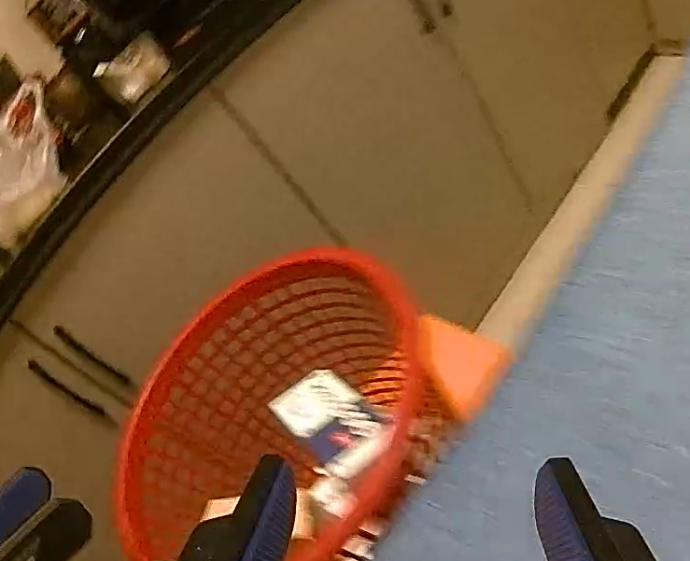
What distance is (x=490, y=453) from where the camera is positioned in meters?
0.199

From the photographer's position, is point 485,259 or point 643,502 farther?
point 485,259

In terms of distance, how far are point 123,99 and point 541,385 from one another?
2.302 ft

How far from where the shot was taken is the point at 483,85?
40.21 inches

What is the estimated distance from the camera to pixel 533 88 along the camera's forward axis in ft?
3.653

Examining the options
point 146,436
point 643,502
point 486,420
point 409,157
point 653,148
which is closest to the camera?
point 643,502

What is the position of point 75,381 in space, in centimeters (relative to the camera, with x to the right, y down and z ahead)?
(-36.3, 12.7, 70.0)

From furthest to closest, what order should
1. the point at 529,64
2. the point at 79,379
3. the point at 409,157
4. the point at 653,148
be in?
the point at 529,64, the point at 409,157, the point at 79,379, the point at 653,148

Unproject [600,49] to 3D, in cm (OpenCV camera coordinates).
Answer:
(60.8, -58.1, 122.8)

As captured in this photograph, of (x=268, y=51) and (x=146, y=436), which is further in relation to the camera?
(x=268, y=51)

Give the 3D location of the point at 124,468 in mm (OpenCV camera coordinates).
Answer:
(-138, 112, 322)

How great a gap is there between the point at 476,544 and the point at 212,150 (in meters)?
0.669

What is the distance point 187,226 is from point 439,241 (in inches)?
19.15

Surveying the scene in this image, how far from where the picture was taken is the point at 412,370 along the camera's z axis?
0.793 feet

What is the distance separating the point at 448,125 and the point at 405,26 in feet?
0.665

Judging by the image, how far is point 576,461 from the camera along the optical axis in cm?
17.8

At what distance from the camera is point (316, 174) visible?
2.819 feet

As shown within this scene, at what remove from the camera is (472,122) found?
3.377 feet

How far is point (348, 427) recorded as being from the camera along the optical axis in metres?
0.262

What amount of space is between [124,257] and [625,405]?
660mm

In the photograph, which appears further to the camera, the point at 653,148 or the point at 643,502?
the point at 653,148

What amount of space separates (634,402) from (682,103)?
0.175 m

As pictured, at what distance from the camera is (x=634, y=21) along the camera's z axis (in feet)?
4.256
